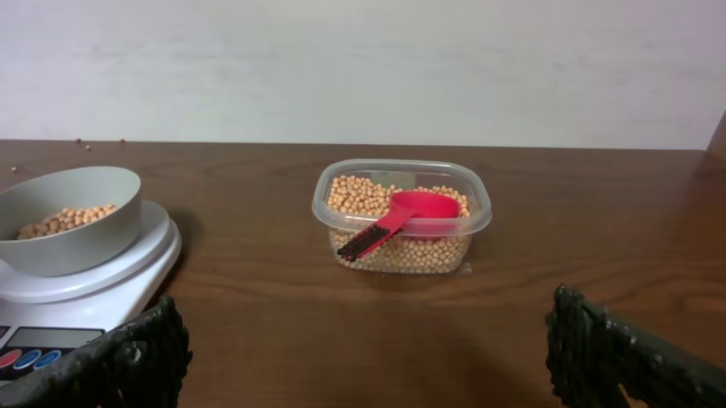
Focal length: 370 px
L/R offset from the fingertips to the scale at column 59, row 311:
Left 232 mm
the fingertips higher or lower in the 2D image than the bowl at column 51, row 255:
Lower
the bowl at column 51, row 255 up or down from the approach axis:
Down
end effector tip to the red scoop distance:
249 mm
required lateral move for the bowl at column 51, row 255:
Left
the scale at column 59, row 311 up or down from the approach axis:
Down
